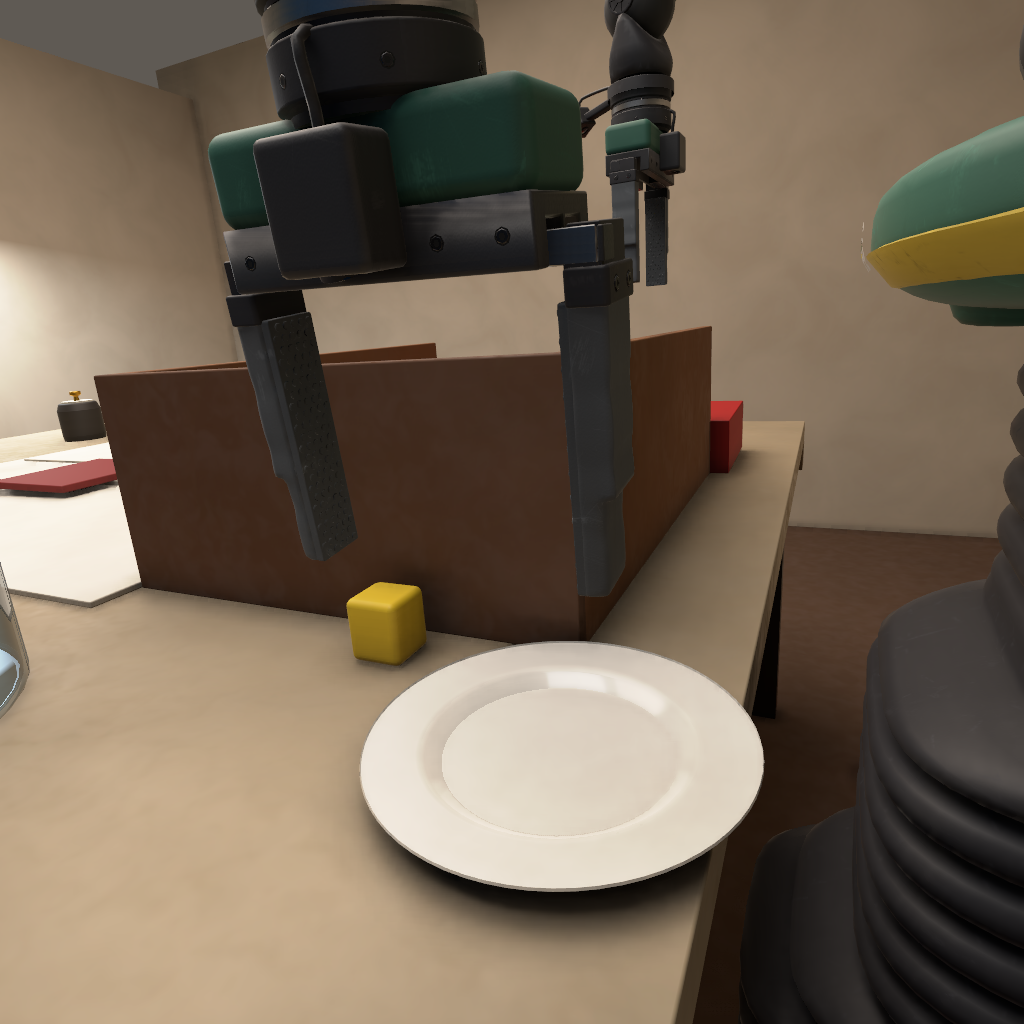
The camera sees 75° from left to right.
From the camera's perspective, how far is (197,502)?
0.683 meters

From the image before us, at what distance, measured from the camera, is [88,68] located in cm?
335.0

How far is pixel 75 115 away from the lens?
3305 mm

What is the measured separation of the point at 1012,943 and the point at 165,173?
460.9 centimetres

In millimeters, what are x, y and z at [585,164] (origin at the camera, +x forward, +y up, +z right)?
(3087, 1615, 342)

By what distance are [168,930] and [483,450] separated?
13.95 inches

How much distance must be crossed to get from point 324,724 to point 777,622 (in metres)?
1.385

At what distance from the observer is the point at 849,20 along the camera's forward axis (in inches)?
100.25

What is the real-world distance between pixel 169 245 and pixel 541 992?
4.408 m

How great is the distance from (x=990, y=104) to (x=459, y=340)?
2.419m

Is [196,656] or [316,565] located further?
[316,565]

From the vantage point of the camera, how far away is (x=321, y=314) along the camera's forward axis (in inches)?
154.81

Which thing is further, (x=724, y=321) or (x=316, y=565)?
(x=724, y=321)

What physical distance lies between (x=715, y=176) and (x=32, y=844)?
3209 millimetres

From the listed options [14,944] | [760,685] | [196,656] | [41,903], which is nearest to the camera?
[14,944]

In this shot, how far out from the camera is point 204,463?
2.175ft

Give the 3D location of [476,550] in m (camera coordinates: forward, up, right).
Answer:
(0.555, -0.032, -0.030)

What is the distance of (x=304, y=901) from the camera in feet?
1.056

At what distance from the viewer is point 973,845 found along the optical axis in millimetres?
328

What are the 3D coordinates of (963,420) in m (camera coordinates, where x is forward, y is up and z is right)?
(2.745, 0.378, 1.866)

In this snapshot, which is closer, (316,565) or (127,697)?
(127,697)

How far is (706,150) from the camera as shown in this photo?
9.403 feet

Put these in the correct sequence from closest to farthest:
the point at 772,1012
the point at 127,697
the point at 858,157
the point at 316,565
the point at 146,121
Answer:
the point at 772,1012, the point at 127,697, the point at 316,565, the point at 858,157, the point at 146,121
